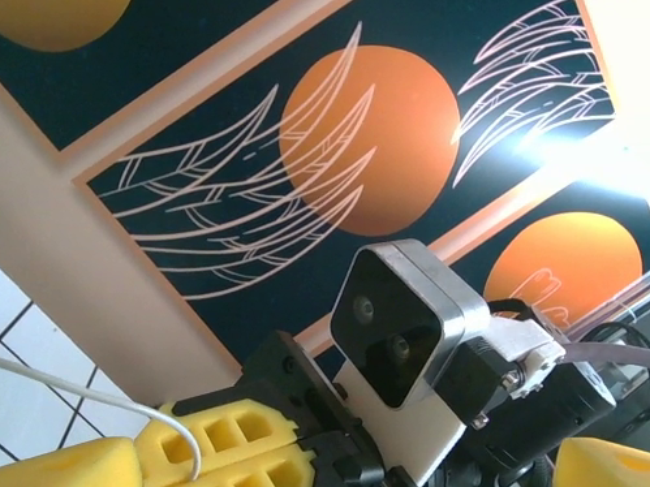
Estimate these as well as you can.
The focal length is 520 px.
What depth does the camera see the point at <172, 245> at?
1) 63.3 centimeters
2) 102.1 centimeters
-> 1)
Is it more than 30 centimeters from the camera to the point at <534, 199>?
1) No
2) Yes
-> 2)
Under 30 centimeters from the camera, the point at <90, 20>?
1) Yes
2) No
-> 2)
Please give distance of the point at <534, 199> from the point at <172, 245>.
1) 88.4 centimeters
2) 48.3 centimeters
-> 2)
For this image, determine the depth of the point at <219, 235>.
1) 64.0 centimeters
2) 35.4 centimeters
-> 1)
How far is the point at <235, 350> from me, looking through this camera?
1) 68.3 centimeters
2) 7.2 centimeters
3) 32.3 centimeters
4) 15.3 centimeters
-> 1)
